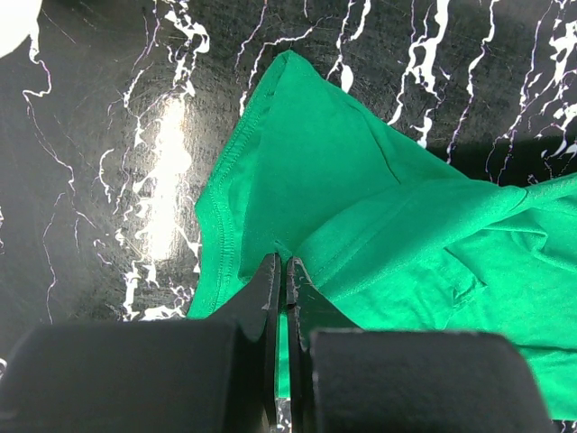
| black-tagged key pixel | can't see any black-tagged key |
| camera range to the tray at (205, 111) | not in this picture |
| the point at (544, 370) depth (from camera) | 31 mm |
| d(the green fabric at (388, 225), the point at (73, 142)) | 237 mm |
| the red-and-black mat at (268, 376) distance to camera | not in frame |
